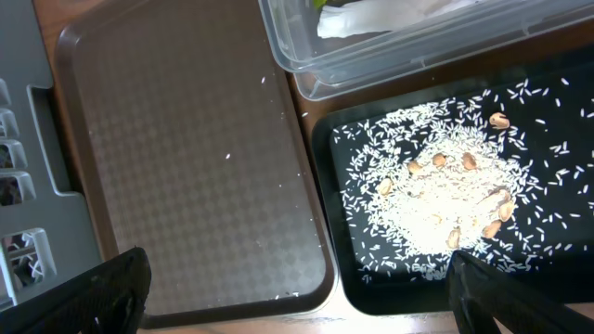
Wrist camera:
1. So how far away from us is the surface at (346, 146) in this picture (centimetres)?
Approximately 30.3 centimetres
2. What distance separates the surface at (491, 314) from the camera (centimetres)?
Approximately 7.6 centimetres
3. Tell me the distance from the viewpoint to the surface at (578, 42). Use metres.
Approximately 0.245 metres
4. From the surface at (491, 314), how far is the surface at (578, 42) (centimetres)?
Approximately 28.5 centimetres
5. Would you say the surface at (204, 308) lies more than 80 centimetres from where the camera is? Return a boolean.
False
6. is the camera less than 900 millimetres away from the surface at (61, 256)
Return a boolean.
True
